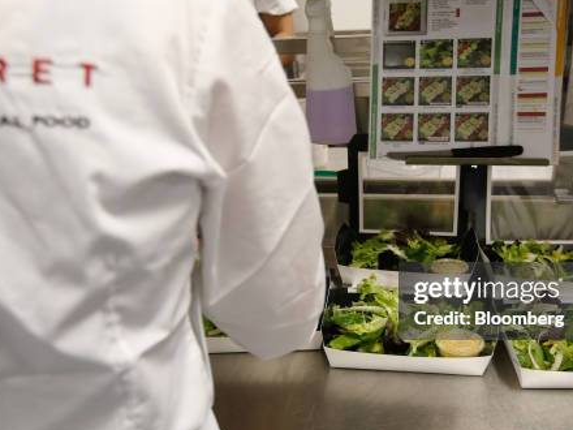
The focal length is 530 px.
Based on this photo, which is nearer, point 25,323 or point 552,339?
point 25,323

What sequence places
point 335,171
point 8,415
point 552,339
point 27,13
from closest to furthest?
point 27,13, point 8,415, point 552,339, point 335,171

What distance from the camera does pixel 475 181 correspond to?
1.10 meters

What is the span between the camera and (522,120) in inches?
38.6

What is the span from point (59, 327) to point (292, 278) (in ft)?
0.84

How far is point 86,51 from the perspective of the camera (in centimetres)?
45

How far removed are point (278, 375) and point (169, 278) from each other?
1.59 ft

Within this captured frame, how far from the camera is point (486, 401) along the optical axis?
0.85m

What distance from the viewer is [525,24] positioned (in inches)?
36.7

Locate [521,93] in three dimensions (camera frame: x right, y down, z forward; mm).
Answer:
(440, -228, 967)

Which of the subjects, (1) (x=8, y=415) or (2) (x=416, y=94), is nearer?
(1) (x=8, y=415)

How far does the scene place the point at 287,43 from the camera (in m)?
1.28

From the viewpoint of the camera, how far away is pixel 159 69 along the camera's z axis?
0.45 metres

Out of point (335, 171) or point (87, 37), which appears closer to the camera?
point (87, 37)

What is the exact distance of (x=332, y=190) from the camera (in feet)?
4.30

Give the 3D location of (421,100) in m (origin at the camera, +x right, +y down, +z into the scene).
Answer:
(0.26, -0.22, 1.01)

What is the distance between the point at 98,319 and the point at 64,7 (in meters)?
0.28

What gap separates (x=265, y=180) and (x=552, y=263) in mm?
746

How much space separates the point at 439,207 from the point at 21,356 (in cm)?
88

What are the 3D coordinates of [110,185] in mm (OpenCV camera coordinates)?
(-150, -25, 468)

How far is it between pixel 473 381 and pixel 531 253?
1.05ft

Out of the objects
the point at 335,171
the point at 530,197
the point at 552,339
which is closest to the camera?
the point at 552,339

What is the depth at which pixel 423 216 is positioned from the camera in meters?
1.17
